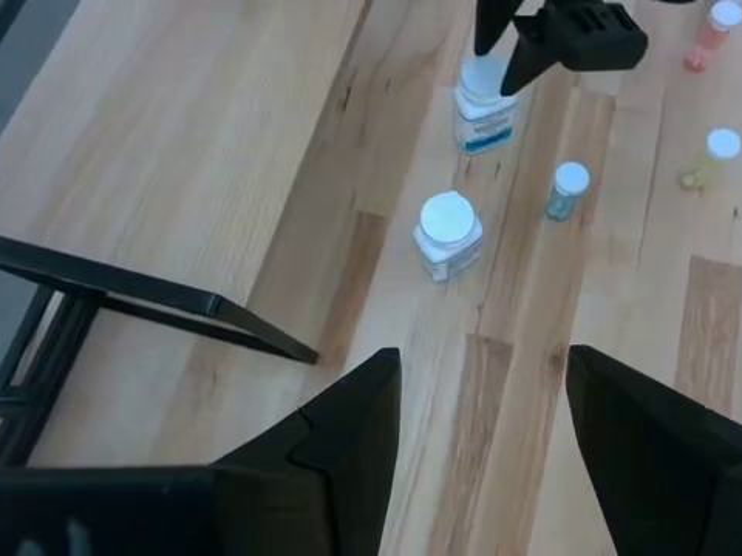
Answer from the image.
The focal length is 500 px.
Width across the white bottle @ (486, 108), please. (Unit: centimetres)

Looks like 5 centimetres.

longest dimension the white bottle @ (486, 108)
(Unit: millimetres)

I'd guess 82 millimetres.

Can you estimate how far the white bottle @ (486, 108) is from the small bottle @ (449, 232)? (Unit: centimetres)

The distance is about 12 centimetres.

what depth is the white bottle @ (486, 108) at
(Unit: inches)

It's roughly 16 inches from the lens.

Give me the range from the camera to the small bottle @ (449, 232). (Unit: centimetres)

Around 36 centimetres.

